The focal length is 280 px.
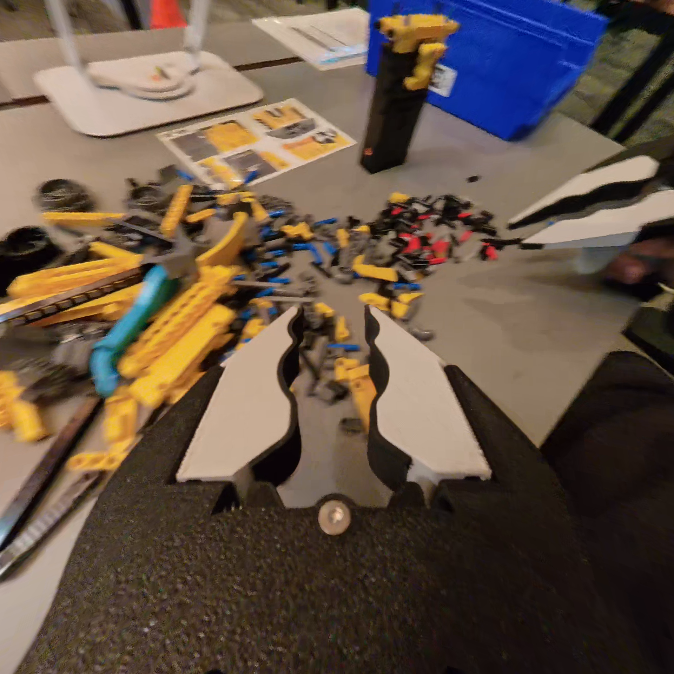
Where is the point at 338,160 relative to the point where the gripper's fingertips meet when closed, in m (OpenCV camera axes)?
(0.001, -0.195, 0.184)

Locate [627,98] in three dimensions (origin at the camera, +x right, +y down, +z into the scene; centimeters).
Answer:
(118.0, -96.7, 114.9)

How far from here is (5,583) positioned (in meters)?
0.133

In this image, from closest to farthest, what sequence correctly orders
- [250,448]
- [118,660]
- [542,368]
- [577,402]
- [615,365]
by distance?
1. [118,660]
2. [250,448]
3. [542,368]
4. [577,402]
5. [615,365]

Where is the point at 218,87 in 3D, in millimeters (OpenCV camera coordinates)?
(-159, -334, 378)

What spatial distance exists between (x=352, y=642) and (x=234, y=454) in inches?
1.62

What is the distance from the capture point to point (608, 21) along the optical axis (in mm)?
1155

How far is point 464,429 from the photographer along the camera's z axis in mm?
73

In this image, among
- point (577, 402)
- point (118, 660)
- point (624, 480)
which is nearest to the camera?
point (118, 660)

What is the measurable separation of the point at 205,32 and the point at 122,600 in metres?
0.713

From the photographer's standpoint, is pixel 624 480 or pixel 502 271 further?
pixel 502 271

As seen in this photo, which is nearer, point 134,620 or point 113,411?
point 134,620

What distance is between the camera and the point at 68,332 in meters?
0.183

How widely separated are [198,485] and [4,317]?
0.655 feet

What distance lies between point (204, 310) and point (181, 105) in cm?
32.6

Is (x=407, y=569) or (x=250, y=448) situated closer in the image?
(x=407, y=569)

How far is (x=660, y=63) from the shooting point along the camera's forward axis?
104.9cm

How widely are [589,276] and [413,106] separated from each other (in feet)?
0.823

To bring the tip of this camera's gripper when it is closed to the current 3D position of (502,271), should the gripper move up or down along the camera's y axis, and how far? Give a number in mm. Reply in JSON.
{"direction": "up", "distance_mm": 50}

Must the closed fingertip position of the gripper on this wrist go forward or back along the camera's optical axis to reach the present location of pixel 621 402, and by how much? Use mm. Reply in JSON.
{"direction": "forward", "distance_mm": 95}

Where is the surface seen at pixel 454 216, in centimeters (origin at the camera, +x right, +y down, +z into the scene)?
(12.6, -13.0, 30.4)

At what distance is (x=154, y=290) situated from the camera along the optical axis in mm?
185

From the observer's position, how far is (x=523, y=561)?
0.047 m

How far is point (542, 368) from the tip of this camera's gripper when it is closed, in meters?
0.187

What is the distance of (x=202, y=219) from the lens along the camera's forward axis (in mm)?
244

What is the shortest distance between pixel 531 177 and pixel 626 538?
395 millimetres

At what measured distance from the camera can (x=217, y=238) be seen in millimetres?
236
